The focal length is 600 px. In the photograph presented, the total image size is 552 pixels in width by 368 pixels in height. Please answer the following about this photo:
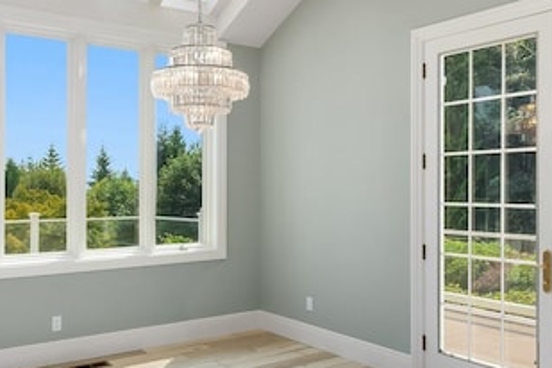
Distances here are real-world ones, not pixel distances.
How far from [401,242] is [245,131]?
1.93 meters

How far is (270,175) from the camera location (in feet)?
18.4

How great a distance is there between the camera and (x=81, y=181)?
470 cm

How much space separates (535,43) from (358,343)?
2477mm

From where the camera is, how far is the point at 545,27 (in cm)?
359

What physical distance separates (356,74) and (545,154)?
1607 mm

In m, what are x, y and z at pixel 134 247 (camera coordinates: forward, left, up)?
(5.07, 1.23, -0.55)

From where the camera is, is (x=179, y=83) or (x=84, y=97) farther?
(x=84, y=97)

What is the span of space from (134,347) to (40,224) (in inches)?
50.8

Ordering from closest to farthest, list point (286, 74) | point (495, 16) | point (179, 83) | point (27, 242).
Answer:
point (179, 83)
point (495, 16)
point (27, 242)
point (286, 74)

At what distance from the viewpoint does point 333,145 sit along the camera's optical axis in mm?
4926

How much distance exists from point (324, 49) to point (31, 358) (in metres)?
3.36

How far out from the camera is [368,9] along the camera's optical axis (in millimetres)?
4586

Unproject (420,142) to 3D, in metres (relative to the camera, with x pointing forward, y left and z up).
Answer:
(4.24, -0.99, 0.29)

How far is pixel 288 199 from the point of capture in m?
5.42

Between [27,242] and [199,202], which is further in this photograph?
[199,202]

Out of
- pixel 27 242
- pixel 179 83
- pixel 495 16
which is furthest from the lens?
pixel 27 242

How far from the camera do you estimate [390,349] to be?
4468 mm

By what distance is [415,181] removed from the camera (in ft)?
14.0

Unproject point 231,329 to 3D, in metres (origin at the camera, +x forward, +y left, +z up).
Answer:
(5.51, 0.43, -1.34)

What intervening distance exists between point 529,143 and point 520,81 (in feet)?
1.26

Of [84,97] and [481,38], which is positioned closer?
[481,38]

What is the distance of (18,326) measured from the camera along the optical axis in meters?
4.33
